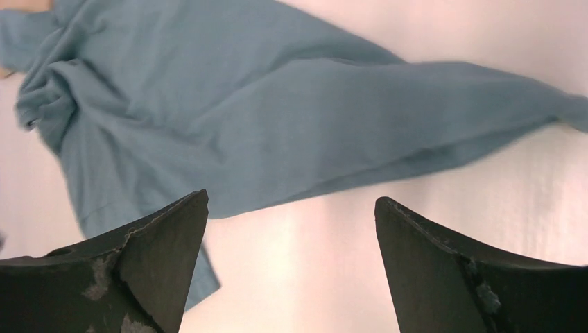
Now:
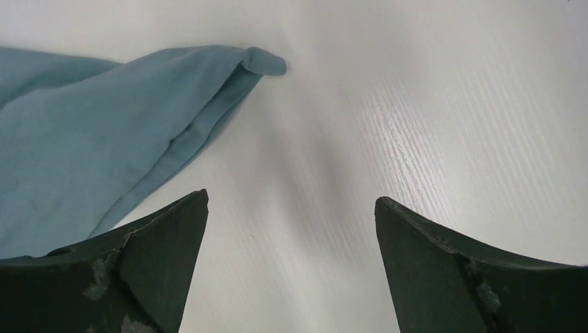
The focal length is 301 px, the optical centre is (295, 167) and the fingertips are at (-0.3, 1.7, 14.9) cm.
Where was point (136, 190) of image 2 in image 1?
[358, 177]
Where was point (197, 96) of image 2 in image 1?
[484, 124]
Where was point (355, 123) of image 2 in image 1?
out of view
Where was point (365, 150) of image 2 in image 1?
out of view
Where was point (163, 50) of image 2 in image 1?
[463, 62]
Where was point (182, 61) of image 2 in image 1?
[489, 85]
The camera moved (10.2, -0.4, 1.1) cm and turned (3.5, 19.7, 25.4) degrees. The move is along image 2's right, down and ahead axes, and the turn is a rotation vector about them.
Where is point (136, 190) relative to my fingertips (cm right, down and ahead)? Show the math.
In image 1: (358, 177)
Lens distortion: small
With the camera's turn undone = (358, 177) rotated by (-3.5, -19.7, -25.4) degrees = (259, 190)
Disparity in x = 259 - 136 = 123 px
Pixels from centre = 259 - 295 = -36 px
Depth = (focal length * move right - pixels from centre * move ahead) / disparity = (301 * 10.2 - (-36) * 1.1) / 123 = (3070.2 - (-39.6)) / 123 = 3109.8 / 123 = 25.3 cm
Right of the camera = (x - centre x) * depth / focal length = (136 - 295) * 25.3 / 301 = -13.4 cm
Down from the camera = (y - centre y) * depth / focal length = (190 - 167) * 25.3 / 301 = 1.9 cm
Offset = (right, down, depth) - fingertips = (-13.4, 1.9, 25.3) - (-0.3, 1.7, 14.9) = (-13.1, 0.2, 10.4) cm
Between the fingers? no
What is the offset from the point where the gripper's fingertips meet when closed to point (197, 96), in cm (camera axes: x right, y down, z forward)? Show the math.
In image 1: (484, 124)
Lens distortion: small
With the camera's turn undone = (484, 124) rotated by (-3.5, -19.7, -25.4) degrees = (336, 101)
Disparity in x = 336 - 197 = 139 px
Pixels from centre = 336 - 295 = 41 px
Depth = (focal length * move right - pixels from centre * move ahead) / disparity = (301 * 10.2 - 41 * 1.1) / 139 = (3070.2 - 45.1) / 139 = 3025.1 / 139 = 21.8 cm
Right of the camera = (x - centre x) * depth / focal length = (197 - 295) * 21.8 / 301 = -7.1 cm
Down from the camera = (y - centre y) * depth / focal length = (96 - 167) * 21.8 / 301 = -5.1 cm
Offset = (right, down, depth) - fingertips = (-7.1, -5.1, 21.8) - (-0.3, 1.7, 14.9) = (-6.8, -6.8, 6.9) cm
Between the fingers? no
